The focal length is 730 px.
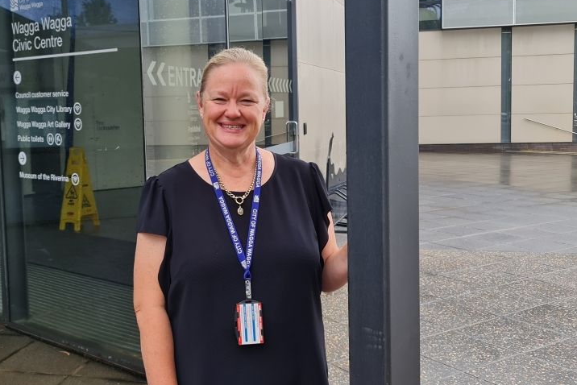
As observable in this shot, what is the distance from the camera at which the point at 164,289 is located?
1.96m

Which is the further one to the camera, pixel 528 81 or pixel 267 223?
pixel 528 81

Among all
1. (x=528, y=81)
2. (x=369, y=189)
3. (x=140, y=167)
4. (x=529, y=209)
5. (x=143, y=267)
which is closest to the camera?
(x=369, y=189)

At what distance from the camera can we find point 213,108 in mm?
1963

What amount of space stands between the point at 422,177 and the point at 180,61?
14.2 metres

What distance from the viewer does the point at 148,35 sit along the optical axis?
14.3 ft

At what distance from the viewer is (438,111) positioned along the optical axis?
27081mm

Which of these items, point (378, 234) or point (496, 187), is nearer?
point (378, 234)

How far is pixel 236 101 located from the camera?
6.43ft

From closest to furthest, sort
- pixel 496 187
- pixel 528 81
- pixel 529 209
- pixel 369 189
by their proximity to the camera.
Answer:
pixel 369 189, pixel 529 209, pixel 496 187, pixel 528 81

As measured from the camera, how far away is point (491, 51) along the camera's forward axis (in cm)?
2664

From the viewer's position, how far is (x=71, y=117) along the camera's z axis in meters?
4.94

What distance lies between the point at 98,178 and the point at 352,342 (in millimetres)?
3533

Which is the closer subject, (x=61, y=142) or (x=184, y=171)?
(x=184, y=171)

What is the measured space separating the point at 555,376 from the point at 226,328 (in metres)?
3.16

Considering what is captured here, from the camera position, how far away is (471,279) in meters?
6.93

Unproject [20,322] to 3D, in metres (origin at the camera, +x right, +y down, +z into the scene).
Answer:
(-2.09, 1.02, 5.57)

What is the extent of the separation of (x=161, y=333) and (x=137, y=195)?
2731mm

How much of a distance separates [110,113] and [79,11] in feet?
2.39

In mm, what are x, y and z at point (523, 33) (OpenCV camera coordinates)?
(8221, -5582, 26319)

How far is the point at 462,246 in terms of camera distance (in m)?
8.62

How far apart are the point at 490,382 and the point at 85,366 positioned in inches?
102

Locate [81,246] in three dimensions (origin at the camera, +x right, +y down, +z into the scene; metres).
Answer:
(-1.45, 0.38, 5.03)
